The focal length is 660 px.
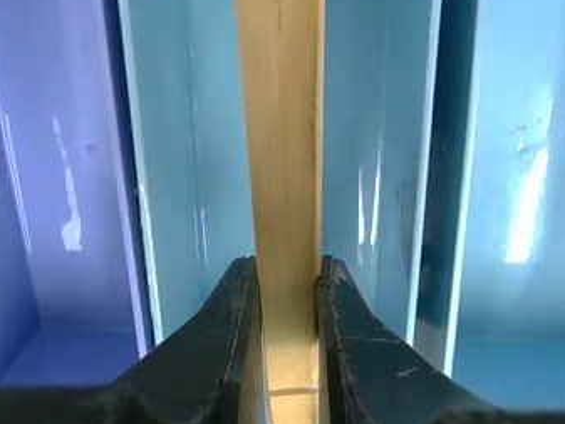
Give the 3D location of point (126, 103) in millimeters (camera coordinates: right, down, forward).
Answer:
(-40, -28, 167)

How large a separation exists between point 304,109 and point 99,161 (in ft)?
0.518

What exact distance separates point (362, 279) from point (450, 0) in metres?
0.118

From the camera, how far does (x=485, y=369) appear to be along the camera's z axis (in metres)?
0.251

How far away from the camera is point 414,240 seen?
17.1cm

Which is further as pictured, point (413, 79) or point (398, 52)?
point (398, 52)

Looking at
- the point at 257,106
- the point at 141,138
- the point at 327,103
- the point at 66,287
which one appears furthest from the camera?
the point at 66,287

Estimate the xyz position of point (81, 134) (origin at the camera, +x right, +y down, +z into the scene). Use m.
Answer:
(-0.074, -0.028, 0.239)

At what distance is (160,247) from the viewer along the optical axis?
0.190 m

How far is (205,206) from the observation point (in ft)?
0.808

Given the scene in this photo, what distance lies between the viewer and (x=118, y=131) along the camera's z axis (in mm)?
164

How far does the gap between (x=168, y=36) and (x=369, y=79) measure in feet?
0.228

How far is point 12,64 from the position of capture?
0.230 m

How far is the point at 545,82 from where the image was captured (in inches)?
8.65

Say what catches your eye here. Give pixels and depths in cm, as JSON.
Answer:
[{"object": "wooden stick", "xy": [274, 91], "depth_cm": 10.1}]

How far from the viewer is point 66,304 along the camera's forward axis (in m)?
0.271

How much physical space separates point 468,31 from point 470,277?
12.4cm

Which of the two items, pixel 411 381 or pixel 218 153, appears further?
pixel 218 153
